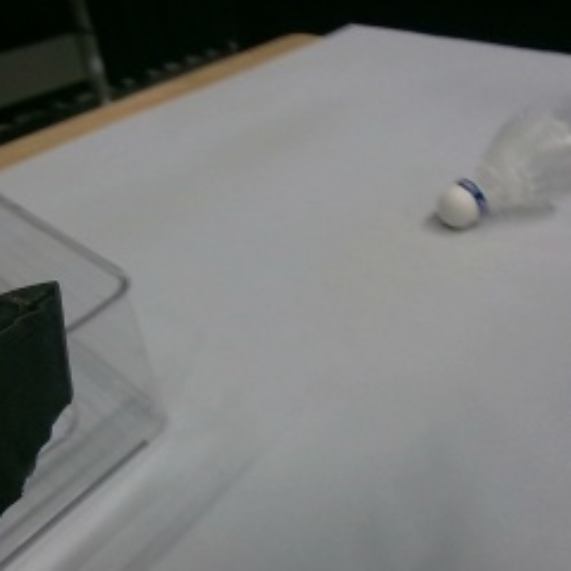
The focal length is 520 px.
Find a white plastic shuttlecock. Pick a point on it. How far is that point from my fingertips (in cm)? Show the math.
Where the fingertips would meet: at (317, 320), depth ≈ 11.4 cm
White plastic shuttlecock: at (531, 165), depth ≈ 30.1 cm
Ahead = object depth − fingertip depth = 30.1 − 11.4 = 18.7 cm
Right of the fingertips ≈ 14.1 cm
Down from the fingertips ≈ -7.8 cm
Straight-line distance = √(ahead² + right² + down²) = √(18.7² + 14.1² + (-7.8)²) = 24.7 cm
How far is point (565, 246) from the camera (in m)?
0.303
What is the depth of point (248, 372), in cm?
24.0
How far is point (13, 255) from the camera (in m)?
0.258
